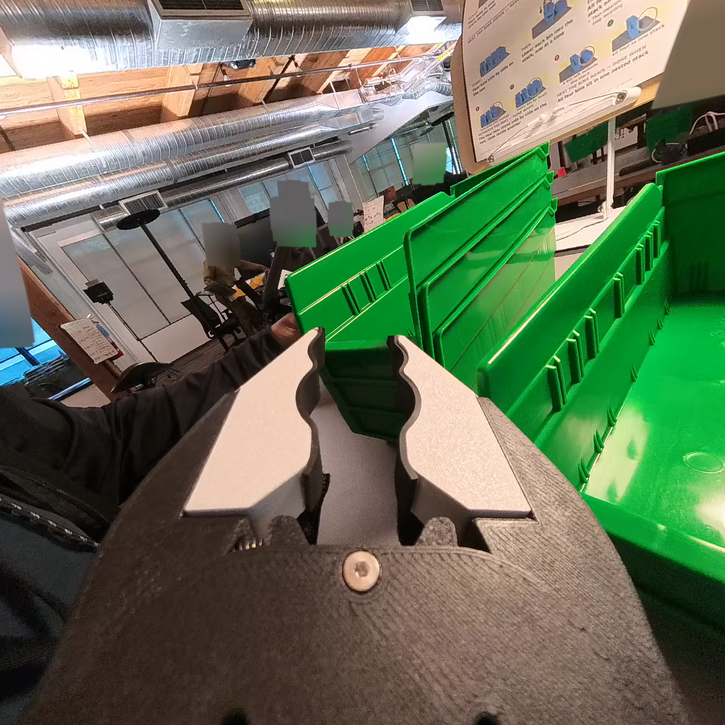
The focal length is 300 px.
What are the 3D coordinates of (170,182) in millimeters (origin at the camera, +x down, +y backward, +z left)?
(-2767, -4668, 2941)

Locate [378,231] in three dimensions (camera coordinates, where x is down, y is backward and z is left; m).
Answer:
(-0.113, -0.262, -0.013)

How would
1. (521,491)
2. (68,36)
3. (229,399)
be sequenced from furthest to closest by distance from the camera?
(68,36)
(229,399)
(521,491)

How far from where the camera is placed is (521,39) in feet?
1.562

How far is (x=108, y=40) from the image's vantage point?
1.921 meters

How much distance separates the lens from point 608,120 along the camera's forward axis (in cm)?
44.9

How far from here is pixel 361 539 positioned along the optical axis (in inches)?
7.51

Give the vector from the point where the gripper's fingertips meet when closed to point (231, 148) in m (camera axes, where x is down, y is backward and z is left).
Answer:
(-3.413, -4.713, 2.092)

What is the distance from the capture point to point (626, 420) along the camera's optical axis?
0.184m

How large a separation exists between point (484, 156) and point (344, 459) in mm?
622

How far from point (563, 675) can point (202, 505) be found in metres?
0.066

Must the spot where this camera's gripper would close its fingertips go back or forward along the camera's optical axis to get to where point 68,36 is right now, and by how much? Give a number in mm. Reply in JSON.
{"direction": "forward", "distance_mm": 1639}

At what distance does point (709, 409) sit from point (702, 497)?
2.42 inches

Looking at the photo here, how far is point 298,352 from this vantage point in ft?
0.373

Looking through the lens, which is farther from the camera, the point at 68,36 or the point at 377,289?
the point at 68,36

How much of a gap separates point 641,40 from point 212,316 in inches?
181.25

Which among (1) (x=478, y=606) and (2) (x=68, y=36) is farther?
(2) (x=68, y=36)

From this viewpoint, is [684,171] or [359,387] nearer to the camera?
[359,387]

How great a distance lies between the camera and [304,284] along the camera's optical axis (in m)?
0.213

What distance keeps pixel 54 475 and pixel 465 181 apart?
52.1 centimetres

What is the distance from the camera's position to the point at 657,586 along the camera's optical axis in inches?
3.81

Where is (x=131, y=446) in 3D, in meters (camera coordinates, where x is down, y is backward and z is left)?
(0.109, -0.393, 0.298)

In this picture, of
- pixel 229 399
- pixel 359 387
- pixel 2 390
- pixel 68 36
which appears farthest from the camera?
pixel 68 36

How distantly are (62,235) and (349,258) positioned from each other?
6.854 m

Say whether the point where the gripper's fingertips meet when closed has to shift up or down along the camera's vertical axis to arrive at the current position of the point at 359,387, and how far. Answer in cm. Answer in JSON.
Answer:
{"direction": "down", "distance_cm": 3.1}

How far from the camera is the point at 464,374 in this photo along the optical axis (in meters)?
0.180

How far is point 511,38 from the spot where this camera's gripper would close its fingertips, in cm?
64.6
